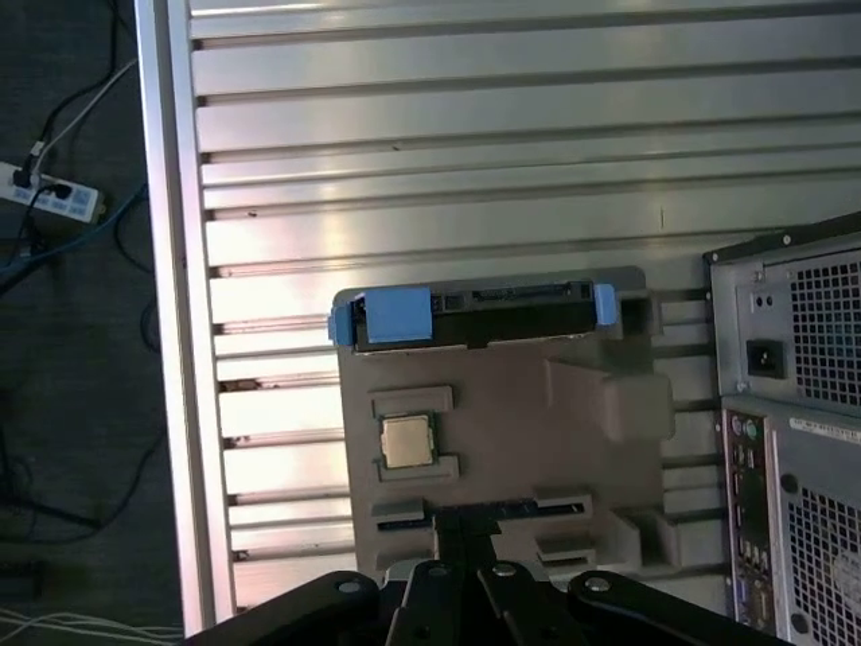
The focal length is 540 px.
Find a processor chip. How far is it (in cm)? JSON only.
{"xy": [408, 436], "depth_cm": 35.3}
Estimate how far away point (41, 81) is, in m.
1.19
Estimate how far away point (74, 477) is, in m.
1.19
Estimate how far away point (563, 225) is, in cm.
37.6
